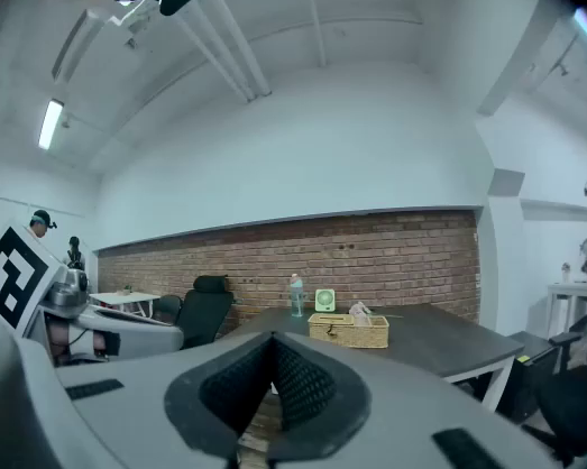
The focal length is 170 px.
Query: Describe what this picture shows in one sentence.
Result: A wide-angle view over a gripper shows a dark table with a wicker basket, a clear bottle and a small green and white device, in a white room with a strip of brick wall.
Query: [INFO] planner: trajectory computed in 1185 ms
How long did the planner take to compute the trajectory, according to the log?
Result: The planner took 1185 ms to compute the trajectory.
Query: Estimate the camera's range to the surface at (247, 251). Answer in a sentence.
Result: The depth is 1395mm.
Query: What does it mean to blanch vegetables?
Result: Boil briefly, then cool in ice water
Query: Please tell me whether the surface at (324, 287) or the box located at (348, 331) is farther from the camera. Answer in a sentence.
Result: I'd go with the surface at (324, 287).
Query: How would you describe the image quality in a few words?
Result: Slightly soft, with wide-angle distortion
Query: Distance of the box located at (348, 331) relative to the surface at (247, 251)? Answer in a sentence.
Result: That's roughly 1047mm.
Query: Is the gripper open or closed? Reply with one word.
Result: Open
